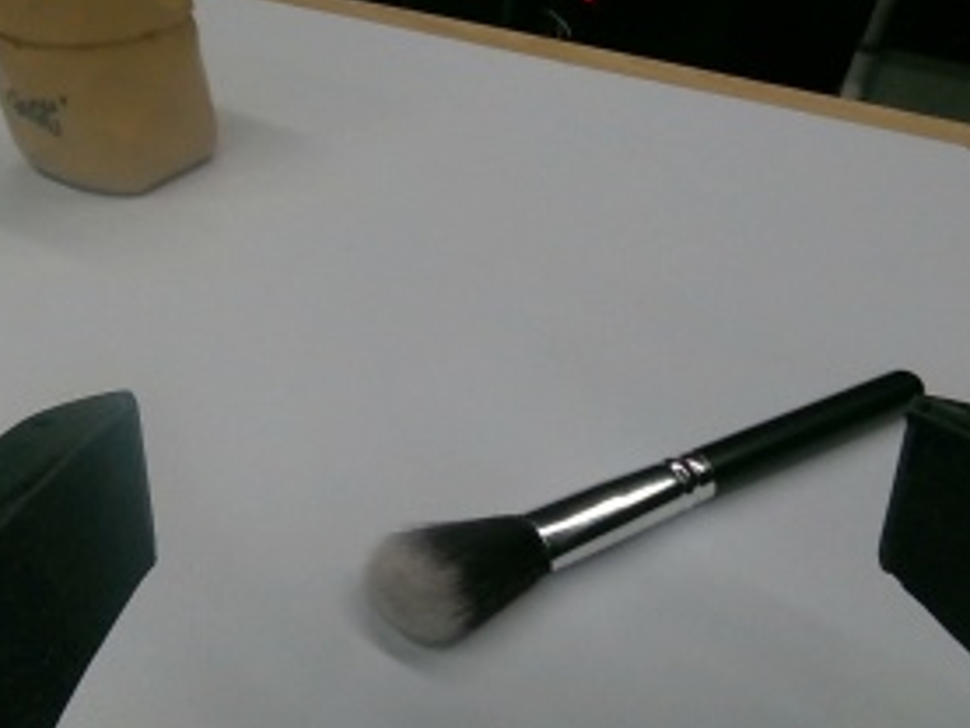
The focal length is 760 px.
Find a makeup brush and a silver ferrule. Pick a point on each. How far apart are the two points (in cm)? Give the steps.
Makeup brush: at (449, 572), depth ≈ 14.7 cm
Silver ferrule: at (590, 519), depth ≈ 16.1 cm
Difference in the image plane ≈ 3.1 cm
Depth difference = 16.1 − 14.7 = 1.4 cm
Distance = √(difference in the image plane² + depth difference²) = √(3.1² + 1.4²) = 3.4 cm
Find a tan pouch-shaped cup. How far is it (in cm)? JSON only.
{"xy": [96, 47], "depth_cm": 26.3}
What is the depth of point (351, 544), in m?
0.172
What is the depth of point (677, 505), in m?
0.169
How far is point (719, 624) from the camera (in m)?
0.156
